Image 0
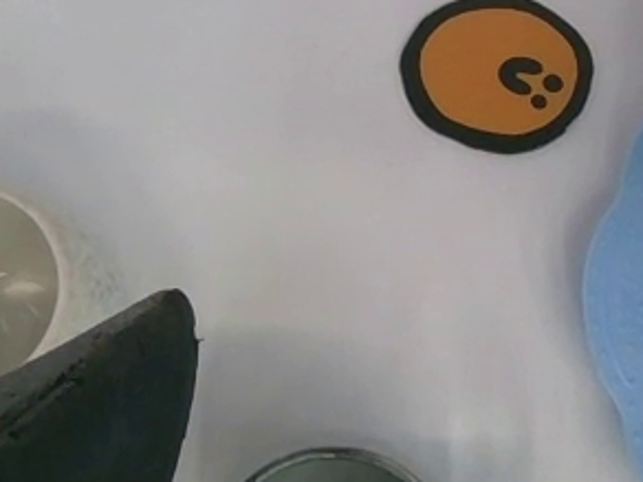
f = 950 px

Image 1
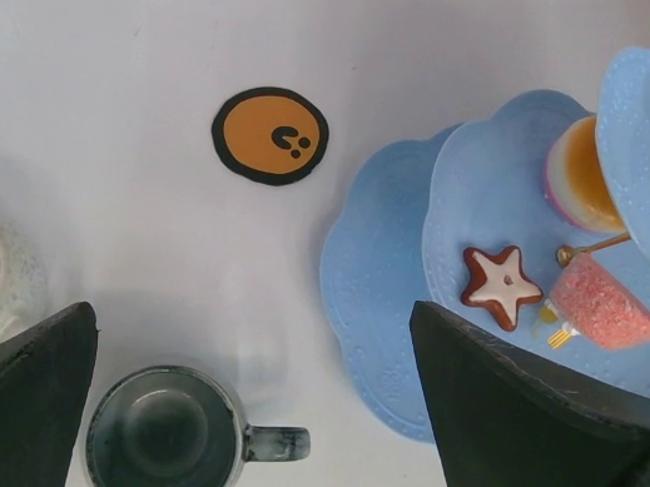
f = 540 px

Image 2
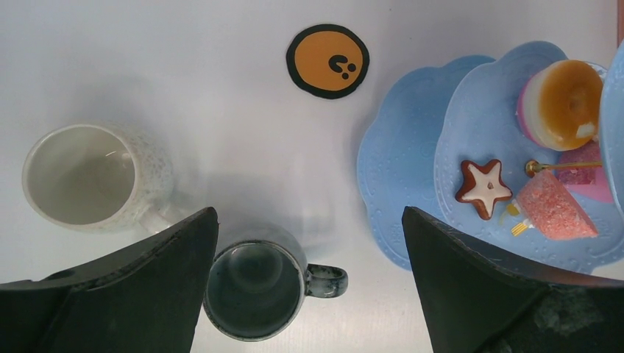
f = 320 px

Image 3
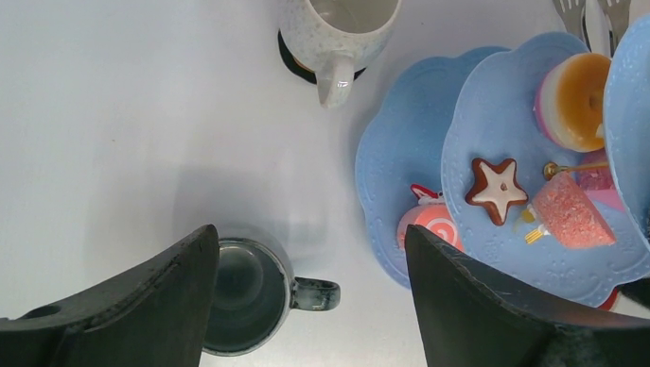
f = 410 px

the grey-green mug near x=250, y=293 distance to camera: 34.8 cm.
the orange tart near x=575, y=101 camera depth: 28.3 cm.
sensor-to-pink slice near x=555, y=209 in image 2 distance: 22.0 cm.
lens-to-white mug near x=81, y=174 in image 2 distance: 27.8 cm.
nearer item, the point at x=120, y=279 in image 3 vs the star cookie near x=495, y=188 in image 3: The point at x=120, y=279 in image 3.
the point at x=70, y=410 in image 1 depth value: 12.0 cm.
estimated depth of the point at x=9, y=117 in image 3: 32.0 cm.
